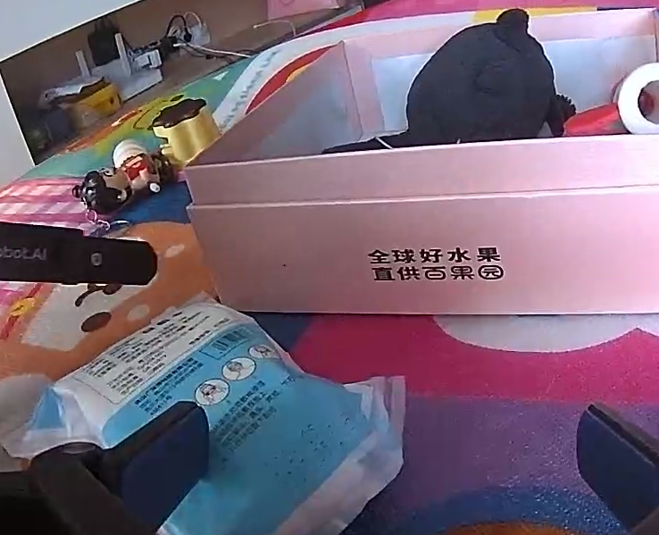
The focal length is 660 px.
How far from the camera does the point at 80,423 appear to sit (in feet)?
0.61

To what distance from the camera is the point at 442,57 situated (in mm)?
341

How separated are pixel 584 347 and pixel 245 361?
11.4 centimetres

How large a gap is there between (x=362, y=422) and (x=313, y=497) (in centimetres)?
2.6

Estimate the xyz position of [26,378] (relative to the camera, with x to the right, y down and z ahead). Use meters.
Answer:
(-0.144, 0.052, 0.289)

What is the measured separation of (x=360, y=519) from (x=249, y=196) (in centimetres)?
13.4

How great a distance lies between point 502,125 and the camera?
12.33 inches

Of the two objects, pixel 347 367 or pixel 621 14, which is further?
pixel 621 14

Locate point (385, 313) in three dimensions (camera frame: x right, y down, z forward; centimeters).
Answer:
(2.2, 1.8, 26.3)

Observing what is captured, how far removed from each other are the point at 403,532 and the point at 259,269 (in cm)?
13.5

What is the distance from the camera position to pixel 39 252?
0.20m

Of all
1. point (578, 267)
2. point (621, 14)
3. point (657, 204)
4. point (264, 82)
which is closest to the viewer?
point (657, 204)

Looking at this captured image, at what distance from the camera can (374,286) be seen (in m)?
0.26

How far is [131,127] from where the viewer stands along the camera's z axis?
0.57 meters

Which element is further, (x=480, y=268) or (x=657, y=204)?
(x=480, y=268)

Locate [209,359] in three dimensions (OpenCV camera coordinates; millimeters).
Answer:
(-34, 26, 187)

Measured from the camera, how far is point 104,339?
301 millimetres

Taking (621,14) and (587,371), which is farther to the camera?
(621,14)

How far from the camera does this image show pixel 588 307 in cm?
22.2

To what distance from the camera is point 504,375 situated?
216mm

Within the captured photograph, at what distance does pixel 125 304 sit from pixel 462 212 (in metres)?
0.18

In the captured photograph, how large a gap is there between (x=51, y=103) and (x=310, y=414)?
6.297ft

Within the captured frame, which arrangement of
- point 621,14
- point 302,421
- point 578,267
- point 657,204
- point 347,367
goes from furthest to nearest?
1. point 621,14
2. point 347,367
3. point 578,267
4. point 657,204
5. point 302,421
